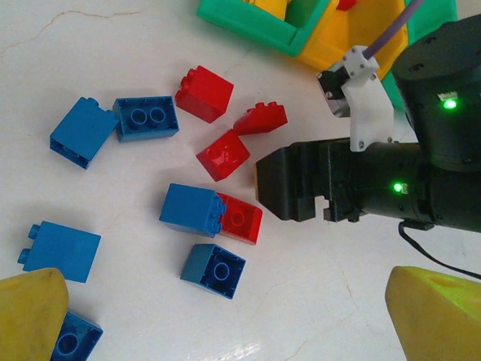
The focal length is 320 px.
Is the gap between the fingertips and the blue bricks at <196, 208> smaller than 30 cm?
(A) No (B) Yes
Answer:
B
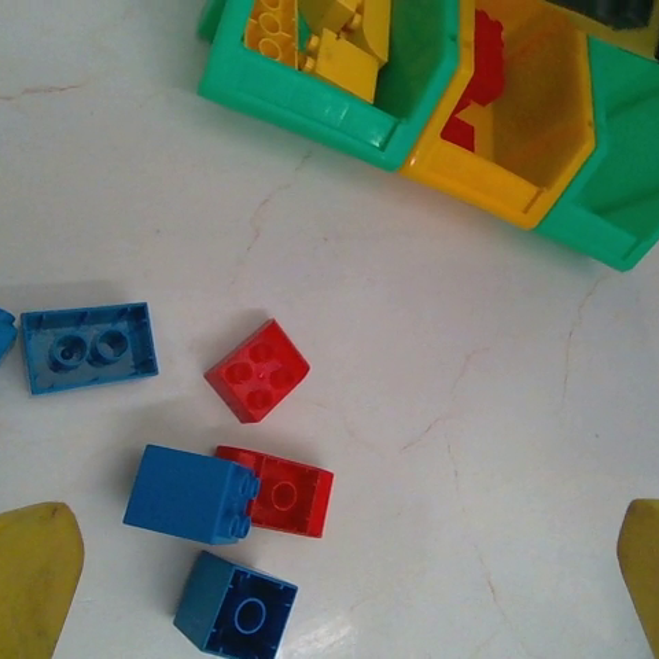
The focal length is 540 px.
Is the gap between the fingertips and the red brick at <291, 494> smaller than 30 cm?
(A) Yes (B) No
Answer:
A
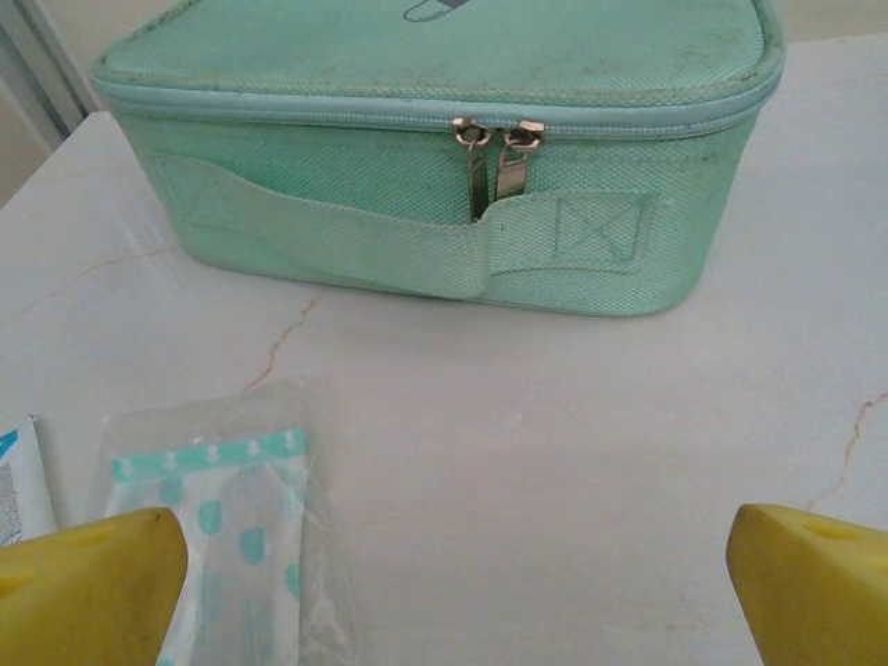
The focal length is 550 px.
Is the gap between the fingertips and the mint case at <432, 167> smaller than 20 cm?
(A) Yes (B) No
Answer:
A
